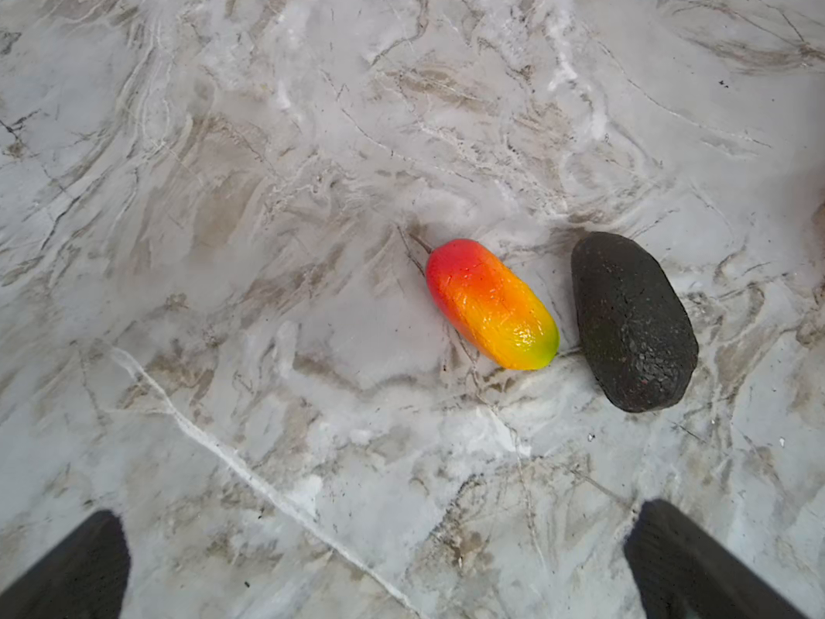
Question: How far left or right should I steer the arm to line up with the dark avocado near (631, 321)? Roughly is fine. Use a full sentence.
Answer: The lateral offset of the dark avocado near (631, 321) from the gripper fingertips is 128mm right.

Question: Along the approach axis only, how far from the fingertips to the dark avocado near (631, 321)? Roughly is fine. Use a full sentence.
Answer: The remaining forward travel before the fingers are even with the dark avocado near (631, 321) is 150mm.

